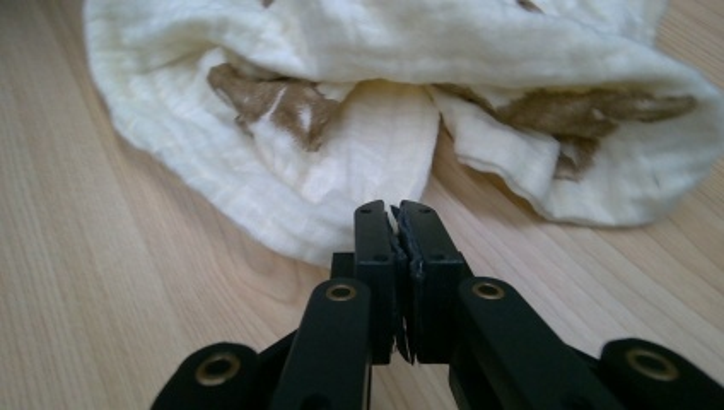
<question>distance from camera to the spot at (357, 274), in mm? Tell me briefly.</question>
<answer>The depth of the spot at (357, 274) is 75 millimetres.</answer>
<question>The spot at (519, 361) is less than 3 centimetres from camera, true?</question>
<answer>no</answer>
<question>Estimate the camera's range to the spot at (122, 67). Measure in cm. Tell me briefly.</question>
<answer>The camera sees the spot at (122, 67) at a depth of 13.9 centimetres.</answer>
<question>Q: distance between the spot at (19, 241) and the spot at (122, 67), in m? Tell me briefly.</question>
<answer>Straight-line distance, the spot at (19, 241) to the spot at (122, 67): 0.077 metres.</answer>
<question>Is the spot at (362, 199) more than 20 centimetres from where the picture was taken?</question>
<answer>no</answer>
